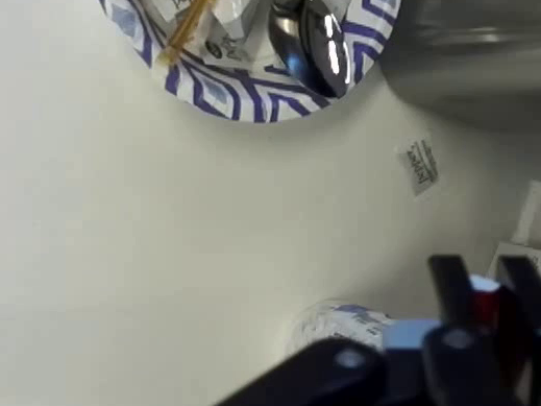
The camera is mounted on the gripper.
* **depth at the spot at pixel x=74, y=148:** 365mm.
* **closer to camera (the spot at pixel x=313, y=371 vs the spoon near x=308, y=45):** The spot at pixel x=313, y=371.
* **the spot at pixel x=178, y=304 camera depth:** 398mm.
